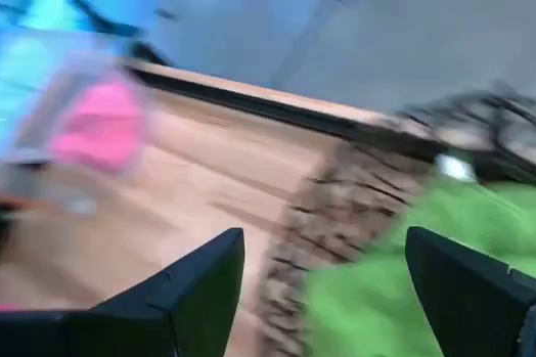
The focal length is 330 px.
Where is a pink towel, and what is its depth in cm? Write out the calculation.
Position in the image: (95, 143)
Edges: (84, 164), (127, 86)
Size in the image = √((127 - 84)² + (164 - 86)²) = 89 px
True size ≈ 13.2 cm
Depth = focal length · true size / size in the image = 330 · 13.2 / 89 = 48.9 cm
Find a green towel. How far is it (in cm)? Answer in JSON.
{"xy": [370, 332], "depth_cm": 21.5}
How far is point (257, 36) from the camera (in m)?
1.790
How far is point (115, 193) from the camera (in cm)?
52.2
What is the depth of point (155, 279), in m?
0.069
